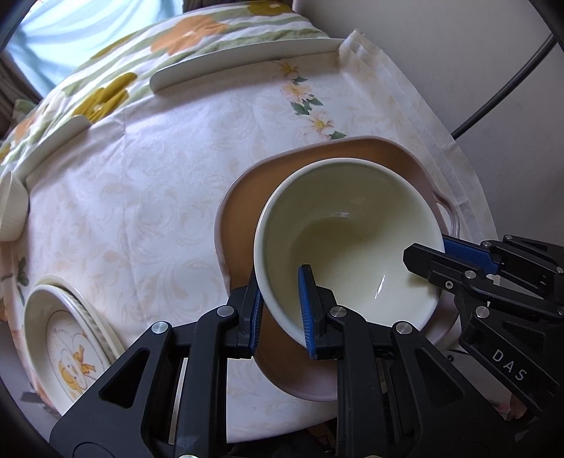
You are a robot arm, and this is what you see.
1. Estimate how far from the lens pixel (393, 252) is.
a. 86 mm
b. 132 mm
b.
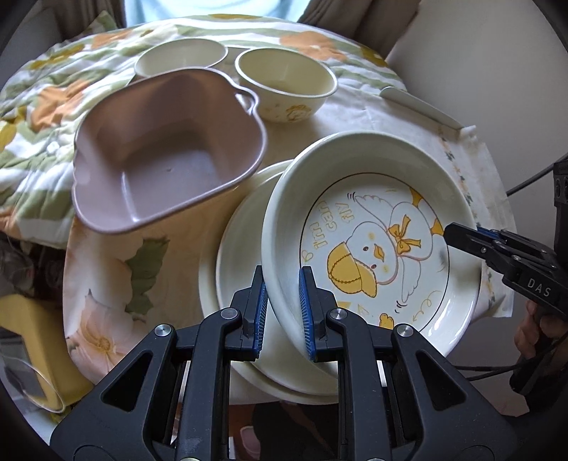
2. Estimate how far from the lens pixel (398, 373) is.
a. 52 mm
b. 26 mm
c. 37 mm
a.
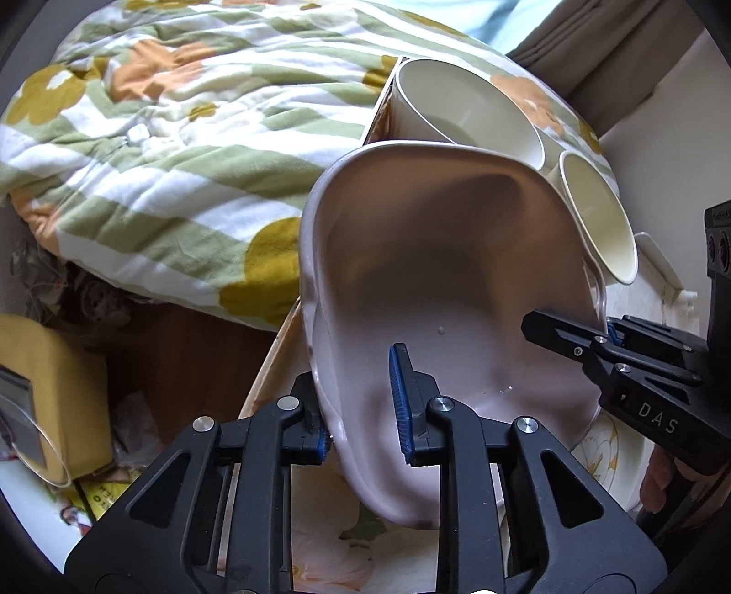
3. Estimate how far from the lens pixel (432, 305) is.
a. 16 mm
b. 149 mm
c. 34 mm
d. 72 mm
b.
